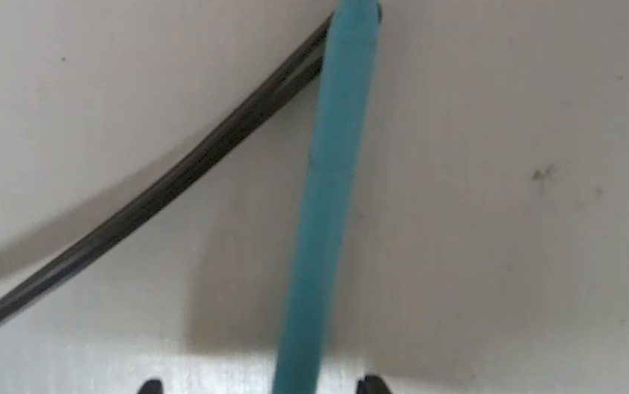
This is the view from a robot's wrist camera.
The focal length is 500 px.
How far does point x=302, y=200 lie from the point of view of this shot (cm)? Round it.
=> 10 centimeters
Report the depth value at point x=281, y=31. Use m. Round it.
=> 0.10 meters
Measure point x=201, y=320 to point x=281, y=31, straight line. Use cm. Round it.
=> 6 centimeters
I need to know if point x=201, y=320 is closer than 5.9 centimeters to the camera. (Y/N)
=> N
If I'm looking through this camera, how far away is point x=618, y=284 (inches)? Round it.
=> 5 inches
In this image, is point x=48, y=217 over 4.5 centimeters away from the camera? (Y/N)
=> Y
